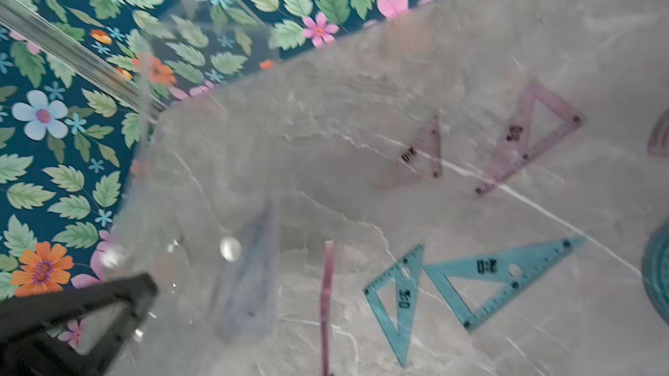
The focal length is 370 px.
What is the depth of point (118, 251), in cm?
69.8
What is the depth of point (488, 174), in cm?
34.1
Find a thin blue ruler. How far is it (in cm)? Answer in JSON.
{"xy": [406, 270], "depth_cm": 35.2}
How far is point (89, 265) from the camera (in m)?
0.753
